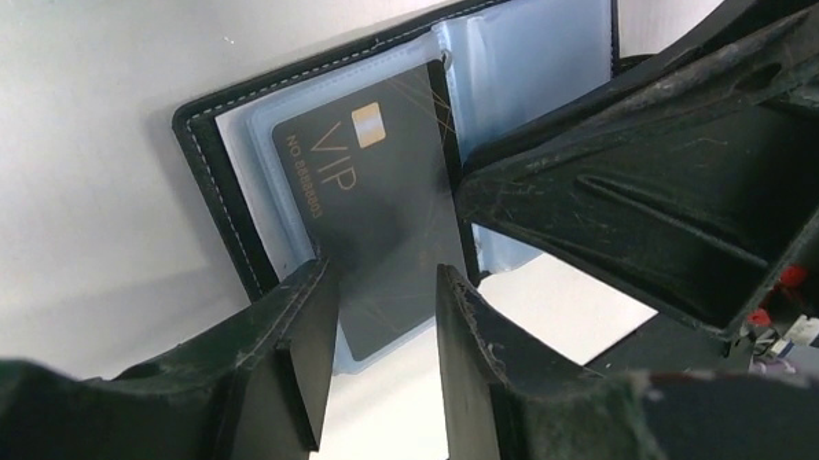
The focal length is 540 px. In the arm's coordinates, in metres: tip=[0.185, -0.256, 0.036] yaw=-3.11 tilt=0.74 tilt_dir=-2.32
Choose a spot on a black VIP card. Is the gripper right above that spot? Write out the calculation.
Black VIP card: pixel (366, 158)
Going straight down, the gripper lands at: (358, 247)
Offset right in the image ≈ 0.003 m
Offset up in the image ≈ 0.028 m
Image right, in the arm's axes = (cos(yaw), sin(yaw)) = (cos(-3.11), sin(-3.11)) = (-1.000, -0.032)
Image up, in the arm's axes = (-sin(yaw), cos(yaw)) = (0.032, -1.000)
Move = offset right × image right + offset up × image up = 0.003 × (-1.000, -0.032) + 0.028 × (0.032, -1.000) = (-0.002, -0.028) m
New position = tip + move = (0.185, -0.256) + (-0.002, -0.028) = (0.183, -0.284) m
Distance to move = √((-0.002)² + (-0.028)²) = 0.028 m
Lined up (within 0.02 m)? 0.028 ≥ 0.02, so no
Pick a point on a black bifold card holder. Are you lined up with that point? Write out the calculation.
Black bifold card holder: pixel (333, 154)
Going straight down, the gripper lands at: (358, 247)
Offset right in the image ≈ -0.007 m
Offset up in the image ≈ 0.030 m
Image right, in the arm's axes = (cos(yaw), sin(yaw)) = (cos(-3.11), sin(-3.11)) = (-1.000, -0.032)
Image up, in the arm's axes = (-sin(yaw), cos(yaw)) = (0.032, -1.000)
Move = offset right × image right + offset up × image up = -0.007 × (-1.000, -0.032) + 0.030 × (0.032, -1.000) = (0.008, -0.030) m
New position = tip + move = (0.185, -0.256) + (0.008, -0.030) = (0.193, -0.286) m
Distance to move = √(0.008² + (-0.030)²) = 0.031 m
Lined up (within 0.02 m)? 0.031 ≥ 0.02, so no
